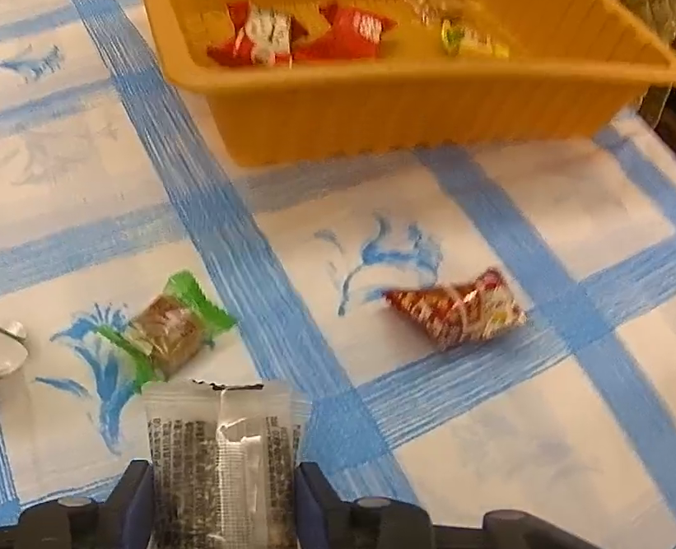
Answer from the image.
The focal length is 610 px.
> Let me check the distance from the surface at (505, 170) to the surface at (406, 32). Reply in plain English.
Roughly 13.9 centimeters in a straight line.
> Where along the depth axis is the surface at (147, 265), counting from the camera? Reply in plain English.
23.7 centimeters.
> For this image, determine the depth of the surface at (505, 170). Reply in plain English.
30.2 centimeters, roughly.
> I'd like the distance from the camera to the surface at (319, 385). Reply in plain English.
It's about 21.3 centimeters away.
> Distance of the surface at (406, 32) from the lens? Reply in plain English.
Estimated at 38.4 centimeters.
